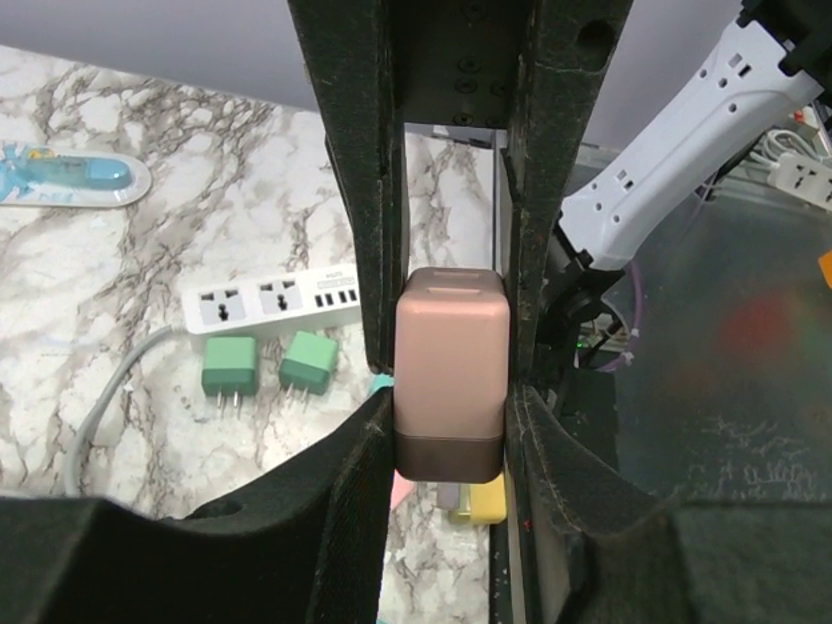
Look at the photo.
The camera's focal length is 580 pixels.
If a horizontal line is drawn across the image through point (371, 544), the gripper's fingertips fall above it.
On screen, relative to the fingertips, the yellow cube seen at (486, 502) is lower.
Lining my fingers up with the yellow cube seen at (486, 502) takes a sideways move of 1.3 cm to the right.
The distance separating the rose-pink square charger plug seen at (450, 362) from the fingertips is 2.1 cm.
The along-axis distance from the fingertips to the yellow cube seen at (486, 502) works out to 11.2 cm.
